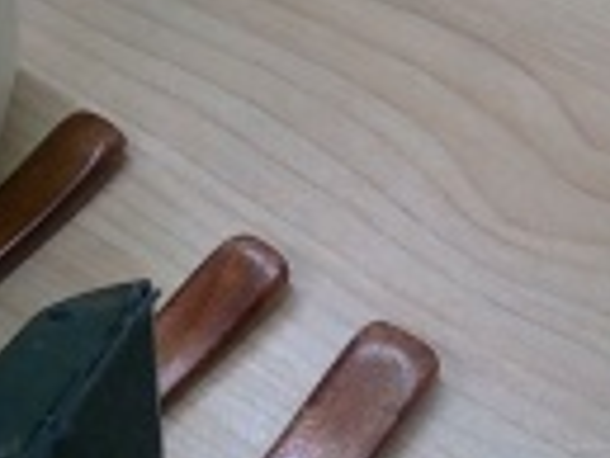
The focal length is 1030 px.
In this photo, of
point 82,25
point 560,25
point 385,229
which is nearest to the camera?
point 385,229

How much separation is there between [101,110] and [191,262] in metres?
0.05

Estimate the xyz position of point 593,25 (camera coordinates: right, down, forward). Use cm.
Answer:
(6.2, -4.4, 21.9)

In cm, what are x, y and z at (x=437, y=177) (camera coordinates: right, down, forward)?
(2.6, -1.0, 20.1)

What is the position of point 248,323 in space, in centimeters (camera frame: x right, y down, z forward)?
(-1.0, 1.7, 18.7)

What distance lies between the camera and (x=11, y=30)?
0.20 m

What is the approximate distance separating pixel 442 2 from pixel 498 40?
0.02m

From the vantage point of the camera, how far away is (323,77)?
22.3 centimetres

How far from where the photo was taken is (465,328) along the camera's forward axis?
0.587 feet

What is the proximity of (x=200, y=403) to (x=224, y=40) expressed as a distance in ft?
0.30

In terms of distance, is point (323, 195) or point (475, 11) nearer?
point (323, 195)

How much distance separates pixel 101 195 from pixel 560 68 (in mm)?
98

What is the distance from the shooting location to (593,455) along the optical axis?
6.30 inches

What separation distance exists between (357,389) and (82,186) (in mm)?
76

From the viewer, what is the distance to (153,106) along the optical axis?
0.744 ft

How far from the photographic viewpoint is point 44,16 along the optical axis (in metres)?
0.25

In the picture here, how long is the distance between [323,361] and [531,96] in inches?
2.86

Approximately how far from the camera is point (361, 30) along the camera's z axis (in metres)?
0.23

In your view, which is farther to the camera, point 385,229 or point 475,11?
point 475,11

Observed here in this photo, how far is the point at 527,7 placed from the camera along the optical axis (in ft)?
0.74

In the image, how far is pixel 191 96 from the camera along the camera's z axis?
0.23 meters

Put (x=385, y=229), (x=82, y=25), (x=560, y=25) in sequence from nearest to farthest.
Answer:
(x=385, y=229) < (x=560, y=25) < (x=82, y=25)

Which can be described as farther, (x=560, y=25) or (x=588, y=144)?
(x=560, y=25)
